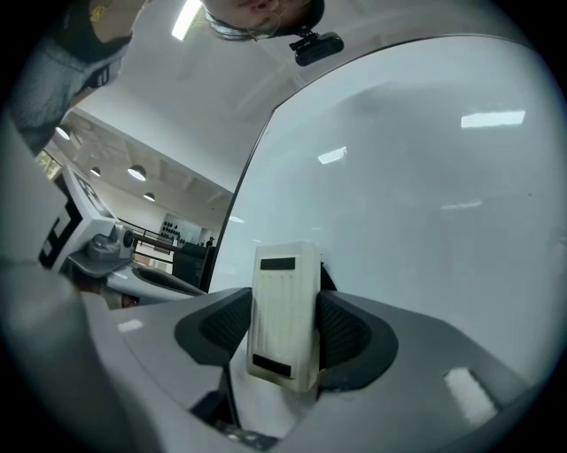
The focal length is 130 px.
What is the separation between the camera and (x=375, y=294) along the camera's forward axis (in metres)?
0.100

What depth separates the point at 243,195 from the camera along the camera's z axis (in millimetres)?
362

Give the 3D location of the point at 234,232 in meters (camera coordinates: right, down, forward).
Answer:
(-0.124, 0.020, 0.321)

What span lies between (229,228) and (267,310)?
30.2 cm

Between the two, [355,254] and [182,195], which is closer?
[355,254]

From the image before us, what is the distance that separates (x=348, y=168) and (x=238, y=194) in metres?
0.317

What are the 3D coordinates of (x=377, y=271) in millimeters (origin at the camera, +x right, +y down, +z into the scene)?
(87, 44, 106)

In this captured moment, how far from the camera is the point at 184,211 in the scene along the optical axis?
563.0 centimetres

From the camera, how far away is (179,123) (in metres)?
1.561

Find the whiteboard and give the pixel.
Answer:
[417,195]

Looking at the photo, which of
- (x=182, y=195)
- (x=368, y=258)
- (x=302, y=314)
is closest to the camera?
(x=302, y=314)

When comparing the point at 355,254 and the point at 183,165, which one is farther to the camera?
the point at 183,165

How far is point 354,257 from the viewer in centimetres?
12.6

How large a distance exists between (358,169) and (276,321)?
0.612ft

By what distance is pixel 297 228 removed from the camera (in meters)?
0.192

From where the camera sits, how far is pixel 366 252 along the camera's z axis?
11.9 cm

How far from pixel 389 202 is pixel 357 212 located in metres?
0.036

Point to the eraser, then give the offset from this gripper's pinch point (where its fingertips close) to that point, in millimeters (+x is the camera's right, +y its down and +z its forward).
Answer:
(283, 313), offset (7, 8, -25)

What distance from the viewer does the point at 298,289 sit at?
0.277 feet
